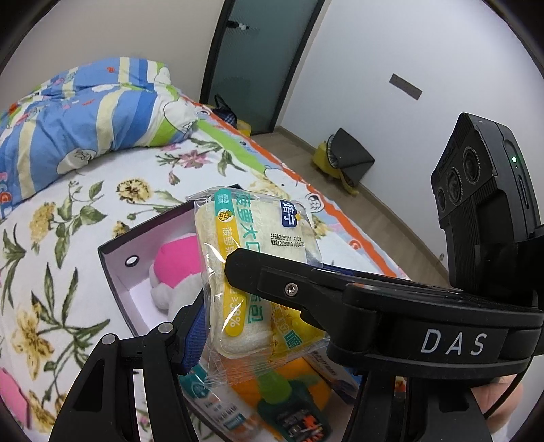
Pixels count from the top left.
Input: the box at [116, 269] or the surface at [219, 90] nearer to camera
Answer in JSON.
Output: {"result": "box at [116, 269]"}
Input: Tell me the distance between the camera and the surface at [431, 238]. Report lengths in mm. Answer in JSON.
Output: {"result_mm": 1377}
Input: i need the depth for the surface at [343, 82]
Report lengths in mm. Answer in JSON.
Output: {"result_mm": 1287}
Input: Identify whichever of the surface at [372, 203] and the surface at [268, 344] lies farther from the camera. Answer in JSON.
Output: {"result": "surface at [372, 203]"}
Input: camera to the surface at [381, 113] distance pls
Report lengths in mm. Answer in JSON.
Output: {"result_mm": 1233}
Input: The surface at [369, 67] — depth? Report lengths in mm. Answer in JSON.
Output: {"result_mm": 1081}
